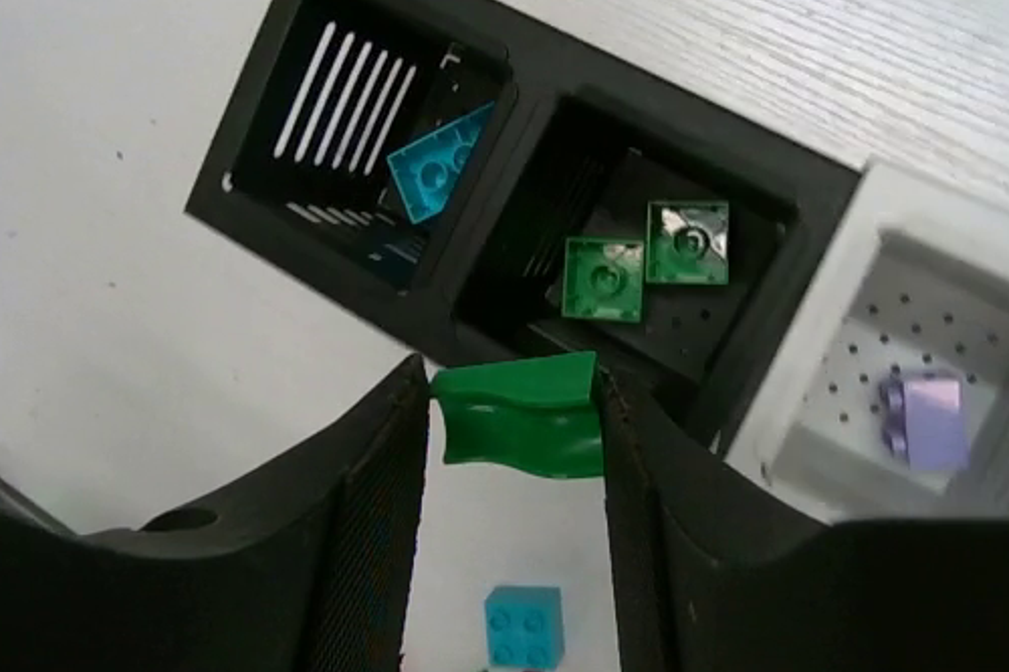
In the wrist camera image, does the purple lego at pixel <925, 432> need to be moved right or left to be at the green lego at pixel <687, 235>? Left
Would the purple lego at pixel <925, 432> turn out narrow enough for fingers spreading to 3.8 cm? Yep
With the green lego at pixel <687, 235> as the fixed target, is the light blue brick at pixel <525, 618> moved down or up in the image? Up
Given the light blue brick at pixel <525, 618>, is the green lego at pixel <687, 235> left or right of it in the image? Right
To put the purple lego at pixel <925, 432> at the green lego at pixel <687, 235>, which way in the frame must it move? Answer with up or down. Up
